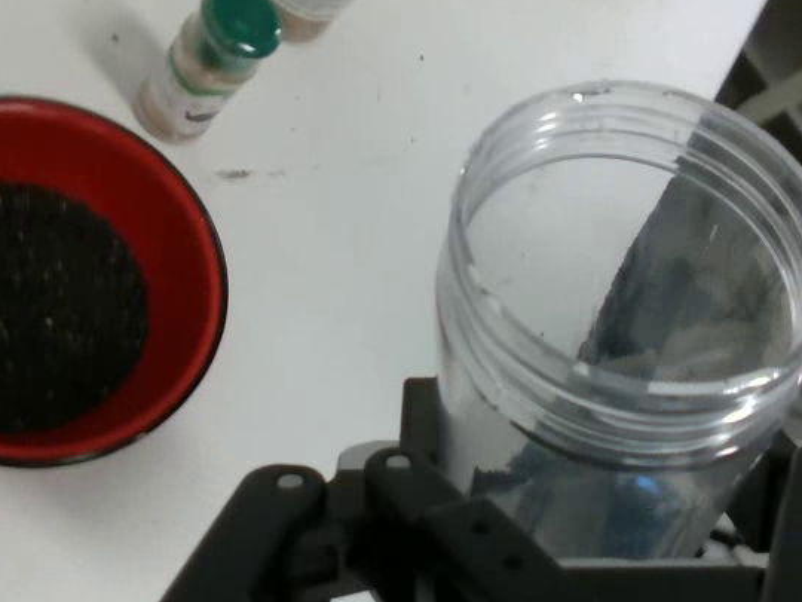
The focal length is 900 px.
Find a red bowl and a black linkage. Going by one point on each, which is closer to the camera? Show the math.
Red bowl: pixel (173, 243), depth ~ 42.0 cm
Black linkage: pixel (441, 558), depth ~ 11.3 cm
Compare the depths: 11.3 < 42.0
Answer: black linkage
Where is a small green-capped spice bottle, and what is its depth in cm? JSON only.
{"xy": [210, 54], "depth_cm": 40.0}
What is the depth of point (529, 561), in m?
0.108
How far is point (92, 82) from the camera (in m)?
0.460
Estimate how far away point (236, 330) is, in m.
0.473
